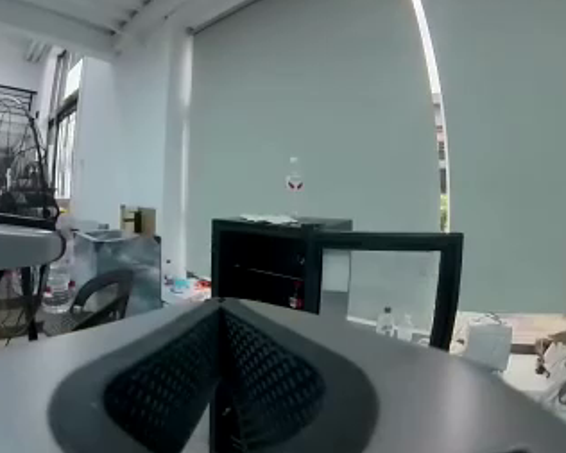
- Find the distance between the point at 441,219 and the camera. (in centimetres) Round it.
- ~123 cm
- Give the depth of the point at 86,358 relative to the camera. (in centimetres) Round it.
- ~6 cm
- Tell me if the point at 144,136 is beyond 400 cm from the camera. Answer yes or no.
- no
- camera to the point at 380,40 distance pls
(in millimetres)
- ~1229 mm
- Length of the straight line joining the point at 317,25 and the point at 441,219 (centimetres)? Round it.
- ~129 cm
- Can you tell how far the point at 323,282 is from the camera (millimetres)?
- ~719 mm
